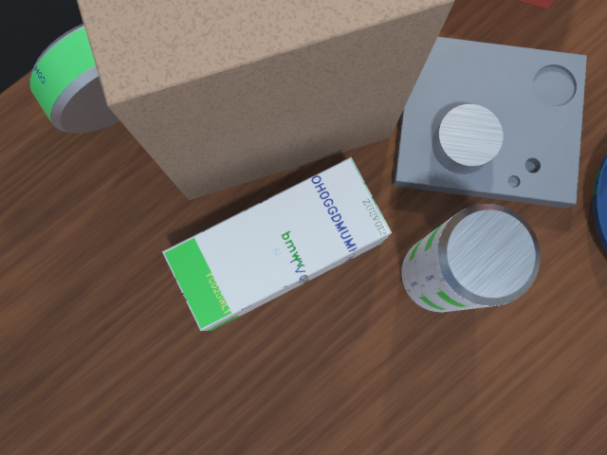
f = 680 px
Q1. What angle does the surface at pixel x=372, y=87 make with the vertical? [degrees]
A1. 0

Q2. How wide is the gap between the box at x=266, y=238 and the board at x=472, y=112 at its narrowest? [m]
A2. 0.026

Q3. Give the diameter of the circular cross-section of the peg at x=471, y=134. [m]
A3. 0.042

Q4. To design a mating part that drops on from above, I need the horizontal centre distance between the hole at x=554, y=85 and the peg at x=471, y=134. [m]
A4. 0.079

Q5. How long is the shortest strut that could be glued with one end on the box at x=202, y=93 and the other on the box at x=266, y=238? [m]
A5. 0.017

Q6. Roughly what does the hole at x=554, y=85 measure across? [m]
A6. 0.031

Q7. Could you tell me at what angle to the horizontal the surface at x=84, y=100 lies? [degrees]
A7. 90

